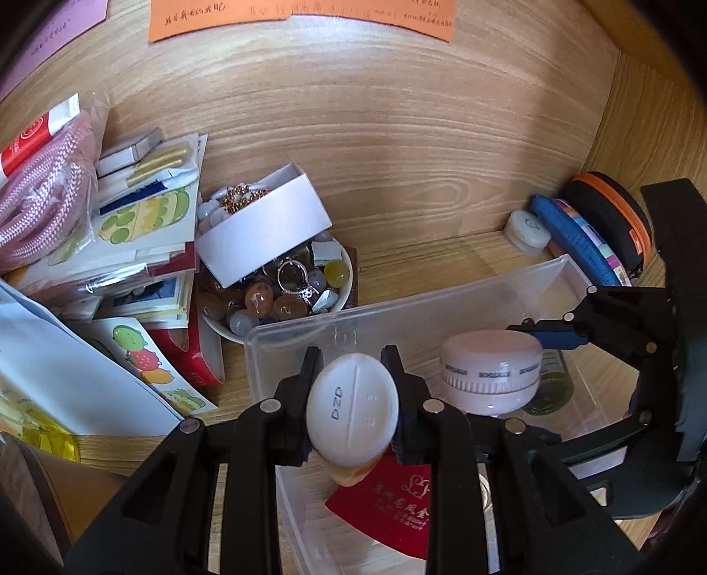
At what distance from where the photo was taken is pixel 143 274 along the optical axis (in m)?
0.079

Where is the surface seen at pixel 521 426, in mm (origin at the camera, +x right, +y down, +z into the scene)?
(51, 43, 63)

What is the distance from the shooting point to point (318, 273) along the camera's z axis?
17.6cm

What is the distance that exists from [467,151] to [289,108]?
6.66 inches

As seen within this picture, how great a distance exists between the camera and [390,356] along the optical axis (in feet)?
0.357

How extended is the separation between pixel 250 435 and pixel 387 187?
0.706 feet

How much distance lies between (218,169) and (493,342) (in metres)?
0.205

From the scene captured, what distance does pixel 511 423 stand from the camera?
6.6 cm

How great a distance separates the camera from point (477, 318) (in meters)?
0.187

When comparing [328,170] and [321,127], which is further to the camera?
[328,170]

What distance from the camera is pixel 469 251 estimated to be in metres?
0.292

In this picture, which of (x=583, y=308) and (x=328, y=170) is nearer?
(x=583, y=308)

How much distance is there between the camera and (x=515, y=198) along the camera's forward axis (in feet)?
0.974

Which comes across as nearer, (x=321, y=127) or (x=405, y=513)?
(x=405, y=513)

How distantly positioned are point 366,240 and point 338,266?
0.089 meters

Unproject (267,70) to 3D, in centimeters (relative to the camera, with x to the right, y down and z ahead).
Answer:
(-5.4, -13.4, 12.3)

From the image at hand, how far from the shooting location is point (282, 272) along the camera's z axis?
160 mm
